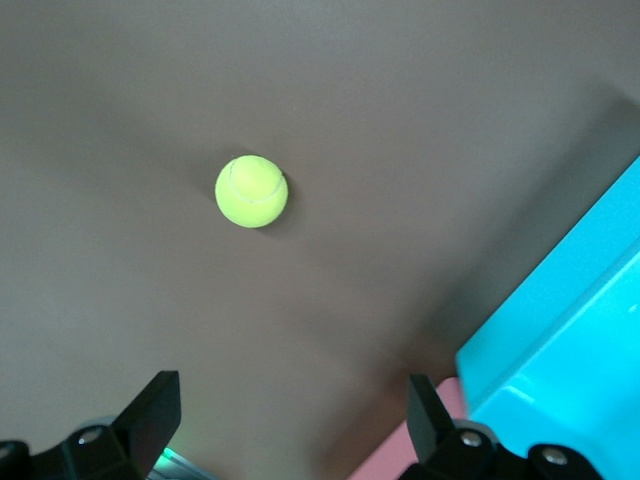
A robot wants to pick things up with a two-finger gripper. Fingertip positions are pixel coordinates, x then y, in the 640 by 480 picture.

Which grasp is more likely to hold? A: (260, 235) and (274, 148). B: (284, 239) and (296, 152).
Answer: A

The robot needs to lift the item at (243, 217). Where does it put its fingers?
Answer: [[226, 151], [282, 226]]

